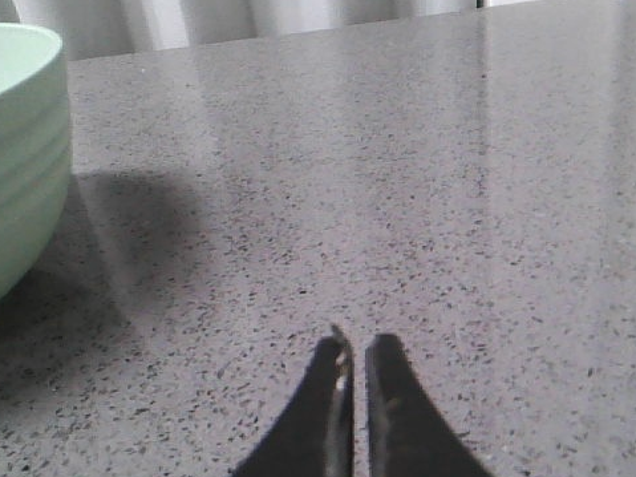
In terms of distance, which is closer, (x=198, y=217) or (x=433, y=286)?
(x=433, y=286)

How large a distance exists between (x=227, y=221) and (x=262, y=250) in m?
0.036

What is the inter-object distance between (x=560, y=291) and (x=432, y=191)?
0.312ft

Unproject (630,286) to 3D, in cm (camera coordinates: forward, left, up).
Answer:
(23.7, -11.5, -1.8)

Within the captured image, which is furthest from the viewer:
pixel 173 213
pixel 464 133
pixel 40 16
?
pixel 40 16

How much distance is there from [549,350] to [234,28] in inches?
21.14

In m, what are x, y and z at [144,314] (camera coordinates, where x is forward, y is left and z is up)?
(0.264, 0.069, -0.030)

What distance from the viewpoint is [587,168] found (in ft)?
1.042

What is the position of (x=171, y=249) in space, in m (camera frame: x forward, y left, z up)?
(0.305, 0.067, -0.005)

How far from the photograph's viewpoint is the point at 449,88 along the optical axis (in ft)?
1.448

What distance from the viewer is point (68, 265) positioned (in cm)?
30.5

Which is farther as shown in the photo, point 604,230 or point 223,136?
point 223,136

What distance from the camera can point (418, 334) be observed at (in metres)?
0.231

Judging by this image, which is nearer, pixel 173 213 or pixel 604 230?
pixel 604 230

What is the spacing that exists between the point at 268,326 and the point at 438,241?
8.4 cm

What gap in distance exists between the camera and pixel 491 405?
0.199 m

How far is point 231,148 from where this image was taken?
401mm

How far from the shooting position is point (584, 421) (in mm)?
189

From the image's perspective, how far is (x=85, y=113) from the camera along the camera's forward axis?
495mm

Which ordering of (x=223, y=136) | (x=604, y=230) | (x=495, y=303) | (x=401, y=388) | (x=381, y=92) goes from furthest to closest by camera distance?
(x=381, y=92) → (x=223, y=136) → (x=604, y=230) → (x=495, y=303) → (x=401, y=388)

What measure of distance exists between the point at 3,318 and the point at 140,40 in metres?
0.465

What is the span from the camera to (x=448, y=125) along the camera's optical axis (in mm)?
387

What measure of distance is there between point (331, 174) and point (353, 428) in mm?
260
